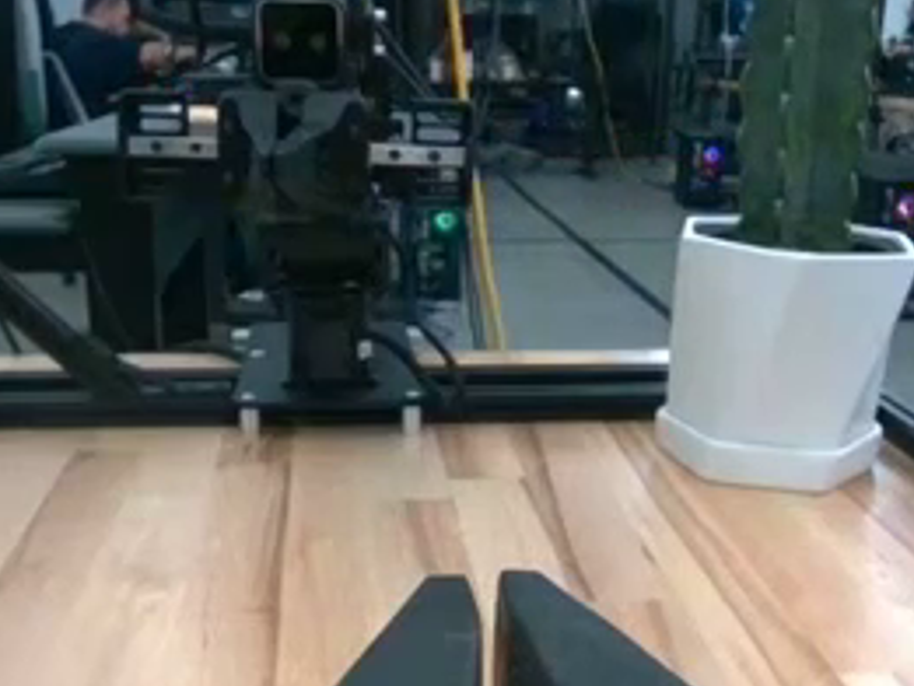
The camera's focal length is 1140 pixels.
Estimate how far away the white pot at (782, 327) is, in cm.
65.8
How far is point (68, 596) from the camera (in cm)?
53.3
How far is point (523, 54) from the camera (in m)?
6.069
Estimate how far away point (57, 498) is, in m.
0.645
